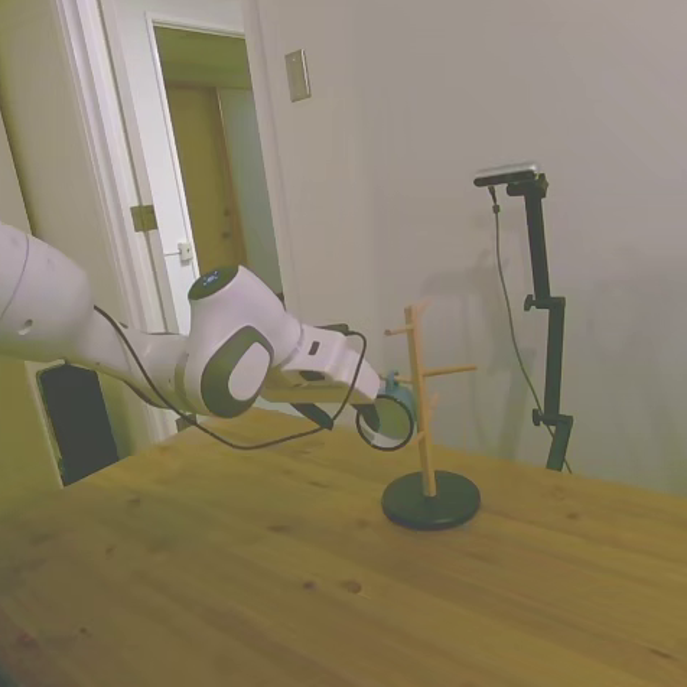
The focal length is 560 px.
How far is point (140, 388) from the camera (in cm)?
69.4
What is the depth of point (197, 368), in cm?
62.6
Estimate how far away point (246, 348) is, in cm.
63.8
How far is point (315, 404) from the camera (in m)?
0.871
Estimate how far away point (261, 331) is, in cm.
67.4
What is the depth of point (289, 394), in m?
0.820
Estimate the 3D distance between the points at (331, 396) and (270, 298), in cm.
17.6
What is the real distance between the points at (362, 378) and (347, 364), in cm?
3.0
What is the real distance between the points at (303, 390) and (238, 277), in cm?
21.2
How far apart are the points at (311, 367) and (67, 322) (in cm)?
30.4
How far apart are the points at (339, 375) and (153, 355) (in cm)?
23.2
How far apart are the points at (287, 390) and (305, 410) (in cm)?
7.2
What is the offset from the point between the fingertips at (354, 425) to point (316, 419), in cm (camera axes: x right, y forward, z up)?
-5.9, -0.1, 0.9
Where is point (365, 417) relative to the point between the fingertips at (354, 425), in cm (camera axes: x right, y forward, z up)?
1.3, -6.3, 2.0
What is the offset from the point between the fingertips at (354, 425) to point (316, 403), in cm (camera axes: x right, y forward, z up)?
-5.9, -0.6, 3.5
